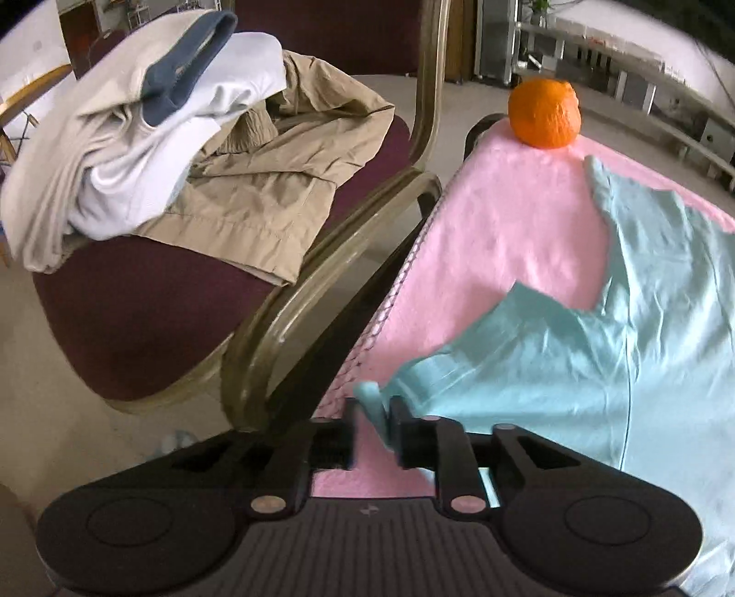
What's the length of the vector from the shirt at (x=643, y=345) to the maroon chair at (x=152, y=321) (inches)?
Around 12 in.
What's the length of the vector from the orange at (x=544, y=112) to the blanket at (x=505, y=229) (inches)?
Around 8 in.
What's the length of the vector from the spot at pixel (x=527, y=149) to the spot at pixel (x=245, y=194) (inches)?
Around 13 in.
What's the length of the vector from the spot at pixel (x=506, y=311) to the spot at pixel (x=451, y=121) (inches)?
Around 58 in.
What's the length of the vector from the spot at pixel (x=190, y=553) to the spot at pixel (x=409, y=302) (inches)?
Around 7 in.
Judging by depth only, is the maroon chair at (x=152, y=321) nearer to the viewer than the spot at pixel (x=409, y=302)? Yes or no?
Yes
